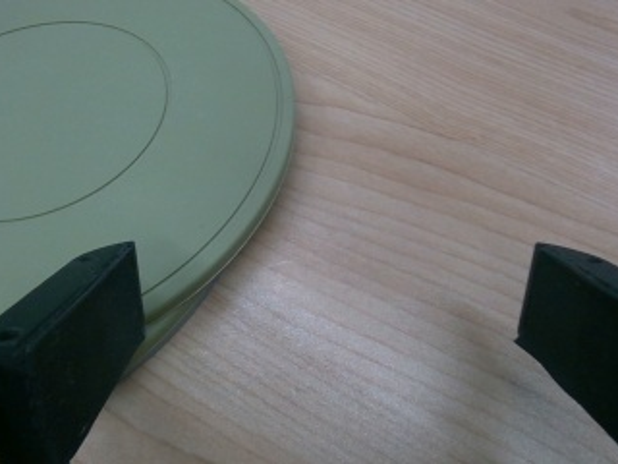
In the depth comparison of the plates located at <62, 157> and pixel <74, 55>, the closer one is the plates located at <62, 157>.
Given pixel <55, 105> and pixel <582, 379>, the farther one from the lens is pixel <55, 105>.
A straight line from pixel <55, 105> to the plates located at <62, 157> would be 2 cm long.
The camera is separated from pixel <588, 319> by 7 cm.
The scene depth at pixel <470, 227> is 13 cm.
